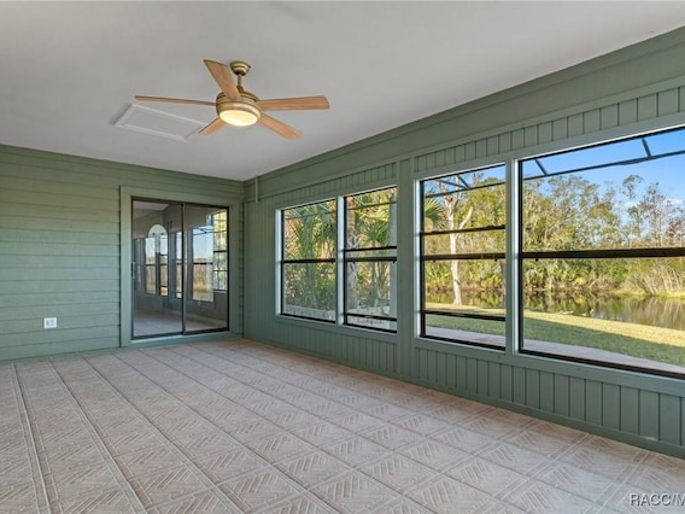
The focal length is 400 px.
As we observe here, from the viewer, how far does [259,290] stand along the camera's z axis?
655cm

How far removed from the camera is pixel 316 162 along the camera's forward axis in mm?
5520

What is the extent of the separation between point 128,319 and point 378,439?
14.6 feet

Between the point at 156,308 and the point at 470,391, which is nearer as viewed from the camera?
the point at 470,391

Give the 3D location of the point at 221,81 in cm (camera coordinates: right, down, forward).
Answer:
(-77, -111, 250)

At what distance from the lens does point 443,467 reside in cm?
248

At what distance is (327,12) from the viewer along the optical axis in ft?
7.90

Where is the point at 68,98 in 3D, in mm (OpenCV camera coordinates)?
(-2481, -1432, 3531)

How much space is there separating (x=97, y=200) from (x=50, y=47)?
3.26m

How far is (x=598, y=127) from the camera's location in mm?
2980

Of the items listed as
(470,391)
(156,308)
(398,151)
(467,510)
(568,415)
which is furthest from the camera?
(156,308)

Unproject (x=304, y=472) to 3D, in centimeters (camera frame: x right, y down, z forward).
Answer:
(-23, 131, 240)

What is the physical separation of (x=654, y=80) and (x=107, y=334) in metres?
6.56

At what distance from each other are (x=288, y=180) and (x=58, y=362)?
391 centimetres

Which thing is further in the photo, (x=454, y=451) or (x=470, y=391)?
(x=470, y=391)

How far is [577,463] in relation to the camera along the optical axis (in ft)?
8.31

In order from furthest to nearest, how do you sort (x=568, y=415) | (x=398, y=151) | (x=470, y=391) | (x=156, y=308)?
(x=156, y=308), (x=398, y=151), (x=470, y=391), (x=568, y=415)

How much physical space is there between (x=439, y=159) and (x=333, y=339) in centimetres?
261

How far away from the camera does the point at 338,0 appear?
231 cm

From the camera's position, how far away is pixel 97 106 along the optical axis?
3728 mm

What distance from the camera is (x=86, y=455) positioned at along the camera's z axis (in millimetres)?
2573

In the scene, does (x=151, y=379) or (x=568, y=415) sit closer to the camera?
(x=568, y=415)

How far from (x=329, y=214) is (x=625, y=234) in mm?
3343
